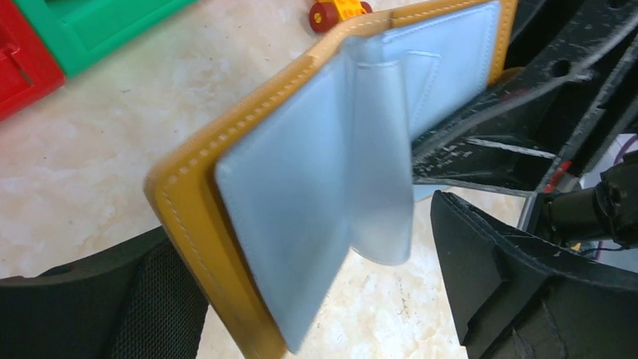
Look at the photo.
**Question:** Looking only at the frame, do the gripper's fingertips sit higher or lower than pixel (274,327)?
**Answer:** Higher.

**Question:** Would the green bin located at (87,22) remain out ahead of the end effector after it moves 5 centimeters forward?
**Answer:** Yes.

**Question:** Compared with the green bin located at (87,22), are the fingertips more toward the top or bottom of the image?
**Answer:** Bottom.

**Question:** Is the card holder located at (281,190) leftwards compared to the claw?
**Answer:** Yes.

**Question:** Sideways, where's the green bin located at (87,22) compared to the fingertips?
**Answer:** Left: 13.5 centimeters.

